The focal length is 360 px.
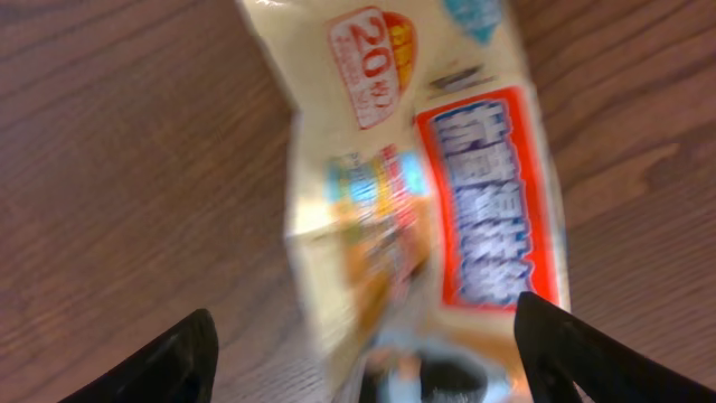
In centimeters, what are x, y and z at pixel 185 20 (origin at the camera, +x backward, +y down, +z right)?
(-20.4, -10.1, -9.6)

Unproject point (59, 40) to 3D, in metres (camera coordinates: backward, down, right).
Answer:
(-0.212, -0.094, -0.174)

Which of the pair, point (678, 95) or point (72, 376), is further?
point (72, 376)

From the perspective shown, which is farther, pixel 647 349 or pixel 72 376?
pixel 72 376

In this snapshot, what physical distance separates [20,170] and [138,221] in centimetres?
8.1

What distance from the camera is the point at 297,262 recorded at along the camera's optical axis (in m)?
0.205

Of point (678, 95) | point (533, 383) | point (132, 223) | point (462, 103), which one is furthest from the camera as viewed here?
point (132, 223)

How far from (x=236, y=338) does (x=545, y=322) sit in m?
0.180

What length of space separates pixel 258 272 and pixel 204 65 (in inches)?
4.78

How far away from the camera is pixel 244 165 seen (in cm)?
20.5

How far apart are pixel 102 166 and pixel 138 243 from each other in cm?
5.0

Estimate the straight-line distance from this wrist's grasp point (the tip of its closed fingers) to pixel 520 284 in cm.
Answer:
7.7

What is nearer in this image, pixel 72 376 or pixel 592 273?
pixel 592 273

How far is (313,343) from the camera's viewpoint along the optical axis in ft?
0.677

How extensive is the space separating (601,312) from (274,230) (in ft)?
0.596

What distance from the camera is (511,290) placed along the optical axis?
14.0 centimetres

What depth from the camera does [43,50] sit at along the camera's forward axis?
21.3 centimetres

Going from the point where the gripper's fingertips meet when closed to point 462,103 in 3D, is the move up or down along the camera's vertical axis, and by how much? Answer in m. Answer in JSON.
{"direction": "up", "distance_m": 0.072}

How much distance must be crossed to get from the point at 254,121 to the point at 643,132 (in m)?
0.205

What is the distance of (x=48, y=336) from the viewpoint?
0.223 m

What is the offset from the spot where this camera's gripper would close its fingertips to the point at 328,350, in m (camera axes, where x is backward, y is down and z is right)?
(-0.111, 0.051, -0.015)

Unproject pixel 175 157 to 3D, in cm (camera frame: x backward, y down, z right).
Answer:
(-20.9, -2.5, -10.4)

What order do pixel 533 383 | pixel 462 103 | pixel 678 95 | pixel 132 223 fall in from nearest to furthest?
pixel 533 383, pixel 462 103, pixel 678 95, pixel 132 223

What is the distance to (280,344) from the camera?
0.684 ft

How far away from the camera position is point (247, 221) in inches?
8.12

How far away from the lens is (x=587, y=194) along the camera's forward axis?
188 millimetres

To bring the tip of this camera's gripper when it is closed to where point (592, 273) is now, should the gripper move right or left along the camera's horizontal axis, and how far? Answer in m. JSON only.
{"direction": "right", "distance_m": 0.125}
